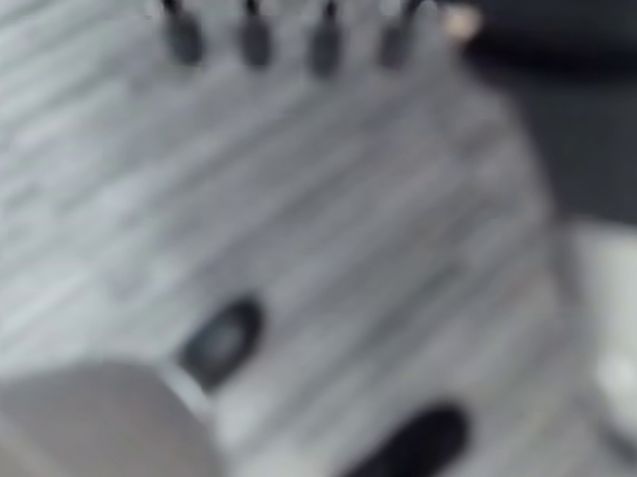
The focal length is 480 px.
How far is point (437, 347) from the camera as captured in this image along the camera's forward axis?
64.4 cm

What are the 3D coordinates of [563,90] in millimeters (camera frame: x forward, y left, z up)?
(86, -44, 27)

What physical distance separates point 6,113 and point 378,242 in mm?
452

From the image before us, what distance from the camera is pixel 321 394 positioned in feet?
2.003

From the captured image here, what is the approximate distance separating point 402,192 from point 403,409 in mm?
281

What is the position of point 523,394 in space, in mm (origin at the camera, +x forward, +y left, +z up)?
(675, -278, -212)

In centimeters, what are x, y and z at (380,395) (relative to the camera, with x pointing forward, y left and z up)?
(62.9, -7.9, -20.1)

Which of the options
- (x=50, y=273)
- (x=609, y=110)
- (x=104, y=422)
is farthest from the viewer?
(x=50, y=273)

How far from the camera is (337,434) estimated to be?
61.8cm

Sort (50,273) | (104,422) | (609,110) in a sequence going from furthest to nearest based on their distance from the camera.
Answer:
(50,273) → (104,422) → (609,110)

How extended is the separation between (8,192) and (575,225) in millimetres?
571

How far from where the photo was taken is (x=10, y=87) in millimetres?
518

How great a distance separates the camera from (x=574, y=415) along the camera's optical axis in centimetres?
69.7

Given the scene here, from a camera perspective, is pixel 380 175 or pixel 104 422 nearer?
pixel 104 422

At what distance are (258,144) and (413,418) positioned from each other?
0.398 metres

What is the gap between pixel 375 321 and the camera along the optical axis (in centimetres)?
62.2

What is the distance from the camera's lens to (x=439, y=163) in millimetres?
632

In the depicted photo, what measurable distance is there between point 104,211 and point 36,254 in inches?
3.37

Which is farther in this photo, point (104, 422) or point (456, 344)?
point (456, 344)

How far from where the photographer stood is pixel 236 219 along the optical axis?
578 mm

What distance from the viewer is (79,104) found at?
1.750 ft

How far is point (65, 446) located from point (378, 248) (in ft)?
1.652

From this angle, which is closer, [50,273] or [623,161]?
[623,161]
